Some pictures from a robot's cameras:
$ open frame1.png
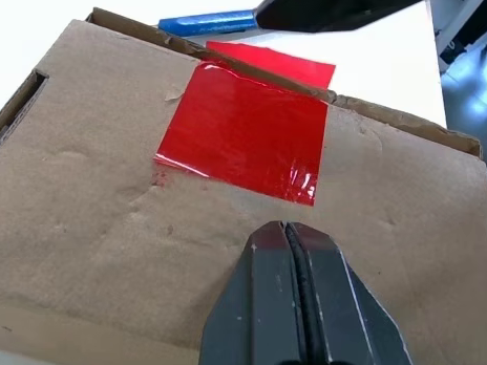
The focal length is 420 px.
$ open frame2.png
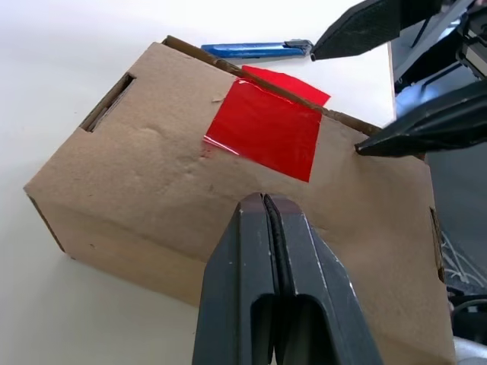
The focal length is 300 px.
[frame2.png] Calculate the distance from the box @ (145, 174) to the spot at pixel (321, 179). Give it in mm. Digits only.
68
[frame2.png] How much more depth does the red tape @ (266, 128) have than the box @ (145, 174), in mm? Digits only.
28
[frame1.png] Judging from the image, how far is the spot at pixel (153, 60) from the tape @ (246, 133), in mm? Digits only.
37
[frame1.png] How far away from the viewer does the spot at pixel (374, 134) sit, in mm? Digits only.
135
